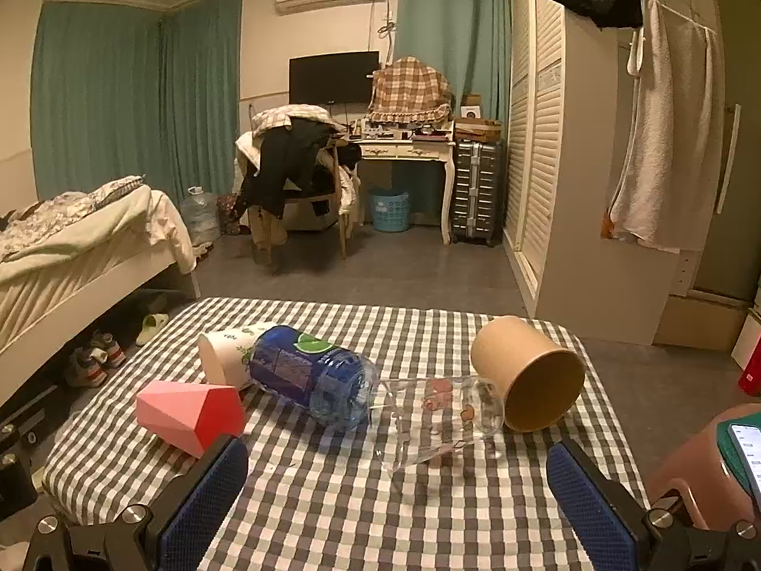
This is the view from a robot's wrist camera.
If this picture were projected onto a translucent screen, which side would the brown paper cup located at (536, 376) be on for someone watching from behind it: right or left? Left.
If a divider were set up midway between the blue cup-like bottle located at (319, 376) and the brown paper cup, which compartment would the brown paper cup end up in, from the camera's view: left or right? Right.
